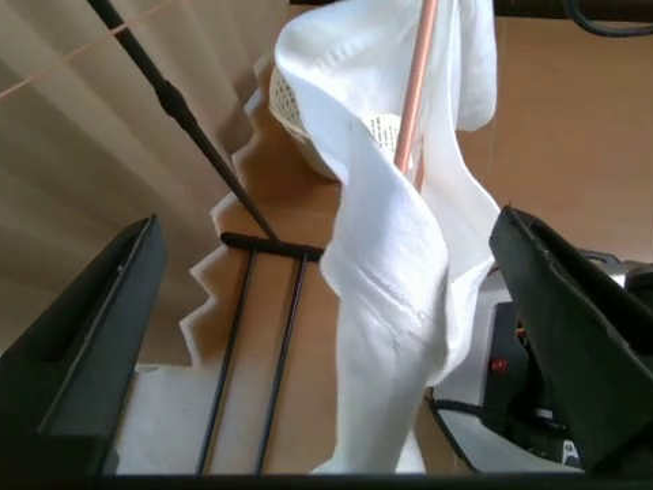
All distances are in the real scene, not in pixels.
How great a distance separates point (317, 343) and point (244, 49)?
35.69 inches

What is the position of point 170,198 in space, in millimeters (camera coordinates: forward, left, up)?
(1074, 381, 115)

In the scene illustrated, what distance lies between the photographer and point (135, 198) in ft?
3.088

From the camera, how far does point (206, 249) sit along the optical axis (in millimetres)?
1350

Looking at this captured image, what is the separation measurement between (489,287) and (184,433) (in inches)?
36.42

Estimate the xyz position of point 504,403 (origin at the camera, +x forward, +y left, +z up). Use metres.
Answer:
(0.992, -0.385, -0.346)

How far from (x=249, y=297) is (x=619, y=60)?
1304 mm

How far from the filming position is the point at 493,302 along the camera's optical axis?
1.031m

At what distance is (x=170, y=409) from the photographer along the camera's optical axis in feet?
4.230

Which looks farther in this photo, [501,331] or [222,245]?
[222,245]

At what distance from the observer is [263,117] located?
1.551 meters

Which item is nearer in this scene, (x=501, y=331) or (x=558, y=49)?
(x=501, y=331)

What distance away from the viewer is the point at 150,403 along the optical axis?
51.26 inches

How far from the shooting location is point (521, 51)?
4.674 feet

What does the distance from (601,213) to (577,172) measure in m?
0.131

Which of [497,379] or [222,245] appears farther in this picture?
[222,245]

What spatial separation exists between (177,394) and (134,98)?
0.846 meters

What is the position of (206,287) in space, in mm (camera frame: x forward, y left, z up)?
(1389, 378, -136)

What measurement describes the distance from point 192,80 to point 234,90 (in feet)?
0.786

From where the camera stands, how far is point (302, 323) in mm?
1317

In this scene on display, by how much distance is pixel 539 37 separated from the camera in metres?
1.430
